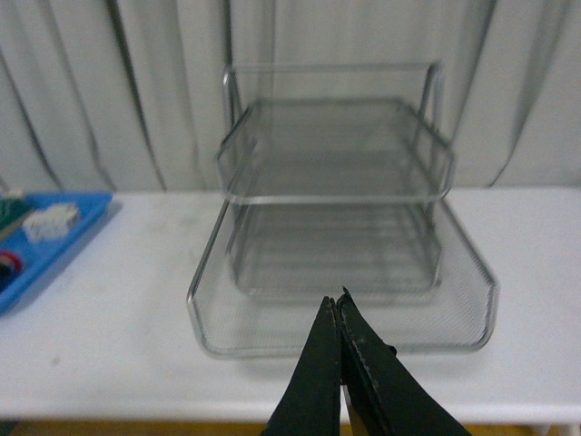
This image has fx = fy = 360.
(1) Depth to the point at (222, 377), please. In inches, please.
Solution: 14.9
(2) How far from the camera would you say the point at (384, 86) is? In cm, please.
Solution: 61.0
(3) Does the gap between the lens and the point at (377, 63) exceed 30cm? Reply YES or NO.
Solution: YES.
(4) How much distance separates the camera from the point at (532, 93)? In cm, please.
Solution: 60.4
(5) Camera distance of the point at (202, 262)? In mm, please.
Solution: 335
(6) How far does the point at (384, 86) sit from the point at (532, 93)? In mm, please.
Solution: 249
